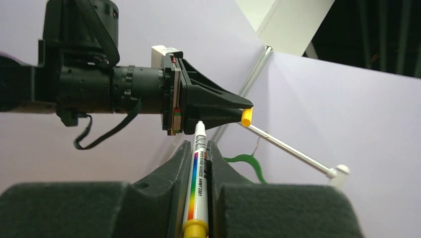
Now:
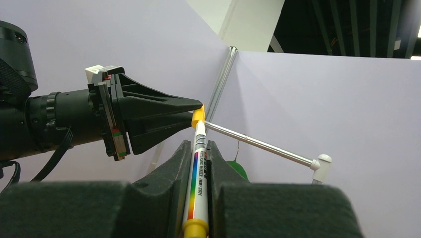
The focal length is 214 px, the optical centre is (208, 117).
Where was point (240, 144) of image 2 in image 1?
[260, 141]
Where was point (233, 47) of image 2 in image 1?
[268, 47]
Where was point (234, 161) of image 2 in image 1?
[251, 156]
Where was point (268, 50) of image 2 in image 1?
[303, 55]
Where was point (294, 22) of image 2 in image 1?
[335, 31]
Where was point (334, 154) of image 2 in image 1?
[352, 169]
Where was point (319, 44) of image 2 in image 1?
[358, 58]
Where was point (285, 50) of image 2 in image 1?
[320, 57]
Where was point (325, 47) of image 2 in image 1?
[364, 62]
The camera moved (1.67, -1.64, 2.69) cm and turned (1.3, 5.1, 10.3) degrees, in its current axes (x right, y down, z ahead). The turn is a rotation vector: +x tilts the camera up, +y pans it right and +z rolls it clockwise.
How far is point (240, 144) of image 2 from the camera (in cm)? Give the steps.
In image 1: (260, 141)
Lens distortion: small
Corrected for the turn = (260, 141) rotated by (-1.3, -5.1, -10.3) degrees = (244, 138)
Disparity in y = 138 - 144 = -6 px, too small to triangulate
Depth: about 86.4 cm
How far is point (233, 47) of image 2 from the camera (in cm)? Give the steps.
In image 1: (268, 47)
Lens distortion: small
Corrected for the turn = (268, 47) rotated by (-1.3, -5.1, -10.3) degrees = (235, 46)
Disparity in x = 235 - 233 = 2 px, too small to triangulate
Depth: about 100.9 cm
